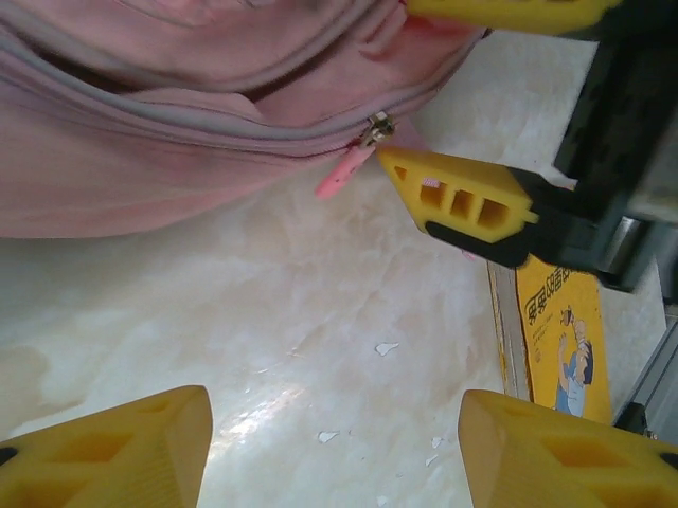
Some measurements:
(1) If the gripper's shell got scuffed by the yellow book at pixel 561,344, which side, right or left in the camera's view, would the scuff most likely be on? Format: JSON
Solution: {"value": "right"}
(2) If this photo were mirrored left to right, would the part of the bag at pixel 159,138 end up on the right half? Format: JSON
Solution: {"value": "yes"}
